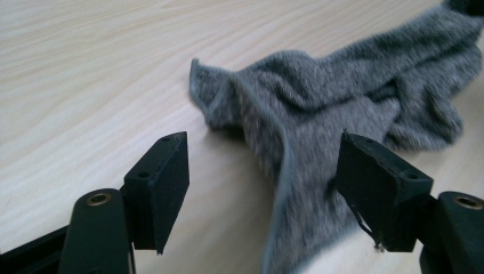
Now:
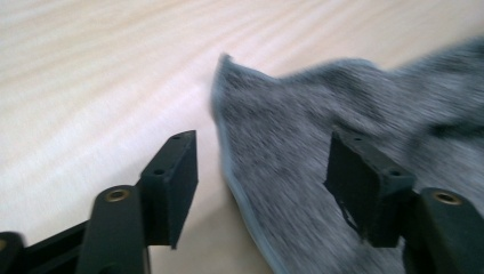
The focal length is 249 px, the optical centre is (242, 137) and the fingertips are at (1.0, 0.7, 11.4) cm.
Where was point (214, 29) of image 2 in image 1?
[177, 42]
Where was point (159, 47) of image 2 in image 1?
[131, 56]
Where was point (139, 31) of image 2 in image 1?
[115, 44]
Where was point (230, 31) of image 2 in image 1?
[189, 44]
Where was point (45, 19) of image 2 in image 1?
[35, 35]
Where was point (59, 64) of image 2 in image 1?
[46, 69]
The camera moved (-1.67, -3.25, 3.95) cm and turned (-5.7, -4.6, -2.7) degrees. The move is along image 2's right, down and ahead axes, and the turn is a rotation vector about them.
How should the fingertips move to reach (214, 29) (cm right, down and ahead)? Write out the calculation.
In image 1: (177, 42)
Lens distortion: small
Corrected for the turn = (177, 42) rotated by (5.7, 4.6, 2.7) degrees = (201, 12)
Parallax in y = 12 - 29 = -17 px
Pixels from centre = 12 - 137 = -125 px
Depth = (focal length * move down - pixels from centre * move ahead) / parallax = (249 * (-3.25) - (-125) * 3.95) / (-17) = (-809.25 - (-493.75)) / (-17) = -315.5 / (-17) = 18.6 cm
Right of the camera = (x - centre x) * depth / focal length = (214 - 242) * 18.6 / 249 = -2.1 cm
Down from the camera = (y - centre y) * depth / focal length = (29 - 137) * 18.6 / 249 = -8.1 cm
From the fingertips = (right, down, depth) - fingertips = (-2.1, -8.1, 18.6) - (1.0, 0.7, 11.4) = (-3.1, -8.8, 7.2) cm
Between the fingers? no
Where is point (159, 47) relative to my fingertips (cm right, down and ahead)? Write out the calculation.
In image 1: (131, 56)
Lens distortion: small
Corrected for the turn = (131, 56) rotated by (5.7, 4.6, 2.7) degrees = (155, 26)
Parallax in y = 26 - 47 = -21 px
Pixels from centre = 26 - 137 = -111 px
Depth = (focal length * move down - pixels from centre * move ahead) / parallax = (249 * (-3.25) - (-111) * 3.95) / (-21) = (-809.25 - (-438.45)) / (-21) = -370.8 / (-21) = 17.7 cm
Right of the camera = (x - centre x) * depth / focal length = (159 - 242) * 17.7 / 249 = -5.9 cm
Down from the camera = (y - centre y) * depth / focal length = (47 - 137) * 17.7 / 249 = -6.4 cm
From the fingertips = (right, down, depth) - fingertips = (-5.9, -6.4, 17.7) - (1.0, 0.7, 11.4) = (-6.9, -7.1, 6.3) cm
Between the fingers? no
